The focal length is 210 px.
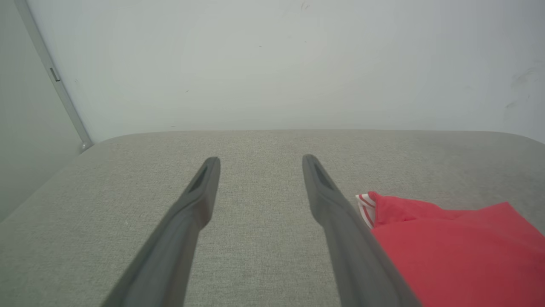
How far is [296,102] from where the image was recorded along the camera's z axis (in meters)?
0.633

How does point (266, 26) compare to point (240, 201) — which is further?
point (266, 26)

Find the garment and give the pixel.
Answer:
(460, 247)

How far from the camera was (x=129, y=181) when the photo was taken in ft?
1.049

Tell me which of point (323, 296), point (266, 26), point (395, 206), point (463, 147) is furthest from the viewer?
point (266, 26)

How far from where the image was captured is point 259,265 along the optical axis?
21.4 centimetres

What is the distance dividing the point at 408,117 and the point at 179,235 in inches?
30.70

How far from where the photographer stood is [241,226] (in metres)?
0.251

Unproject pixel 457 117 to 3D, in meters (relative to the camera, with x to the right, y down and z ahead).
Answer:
(0.621, -0.098, 0.675)

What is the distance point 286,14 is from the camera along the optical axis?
20.05 inches

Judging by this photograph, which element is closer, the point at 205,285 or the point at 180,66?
the point at 205,285

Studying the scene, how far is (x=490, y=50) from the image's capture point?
0.564 m

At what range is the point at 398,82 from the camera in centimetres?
60.8

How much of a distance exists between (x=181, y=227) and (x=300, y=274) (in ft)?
0.592

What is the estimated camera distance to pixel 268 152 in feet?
1.284

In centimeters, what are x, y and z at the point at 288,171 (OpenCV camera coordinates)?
(2.9, 4.0, 34.1)

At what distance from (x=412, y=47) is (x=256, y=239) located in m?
0.636

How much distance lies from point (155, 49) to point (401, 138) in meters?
0.641
